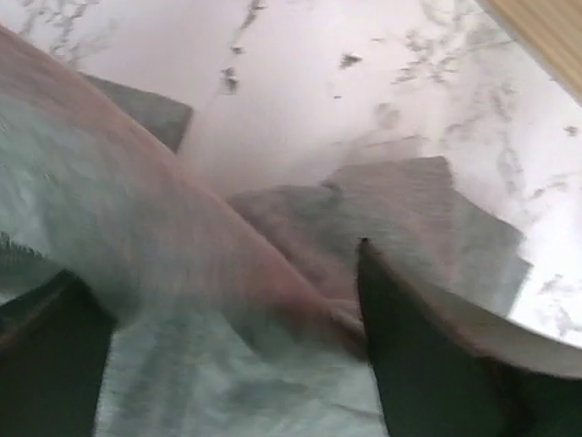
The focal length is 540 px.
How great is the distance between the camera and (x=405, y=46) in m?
0.262

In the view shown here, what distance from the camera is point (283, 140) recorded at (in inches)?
9.68

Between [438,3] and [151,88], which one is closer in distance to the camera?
[151,88]

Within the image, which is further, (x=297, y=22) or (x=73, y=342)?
(x=297, y=22)

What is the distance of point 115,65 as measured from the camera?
0.232m

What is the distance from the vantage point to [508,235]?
0.807ft

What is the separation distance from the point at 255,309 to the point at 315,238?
5.1 centimetres

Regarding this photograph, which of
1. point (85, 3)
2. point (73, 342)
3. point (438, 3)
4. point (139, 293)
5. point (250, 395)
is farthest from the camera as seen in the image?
point (438, 3)

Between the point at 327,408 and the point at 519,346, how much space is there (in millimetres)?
139

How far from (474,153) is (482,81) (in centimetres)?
3.7

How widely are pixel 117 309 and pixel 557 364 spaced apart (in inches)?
4.05

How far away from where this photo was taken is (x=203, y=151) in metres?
0.238

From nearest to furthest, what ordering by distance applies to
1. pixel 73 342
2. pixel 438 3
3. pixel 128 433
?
pixel 73 342 → pixel 128 433 → pixel 438 3

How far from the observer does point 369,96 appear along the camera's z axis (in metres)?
0.256

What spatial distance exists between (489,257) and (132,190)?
172 millimetres

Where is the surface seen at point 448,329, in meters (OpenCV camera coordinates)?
(0.025, 0.018, 0.090)

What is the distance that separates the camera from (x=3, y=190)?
0.374ft

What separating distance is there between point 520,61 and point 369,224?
13.5cm

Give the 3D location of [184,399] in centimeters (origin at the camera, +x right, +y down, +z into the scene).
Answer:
(-3.9, 6.5, 19.7)

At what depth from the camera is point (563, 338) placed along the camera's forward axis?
26.7cm

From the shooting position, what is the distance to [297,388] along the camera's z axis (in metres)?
0.207

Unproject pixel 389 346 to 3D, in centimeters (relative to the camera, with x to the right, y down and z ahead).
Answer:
(2.1, 2.8, 12.0)
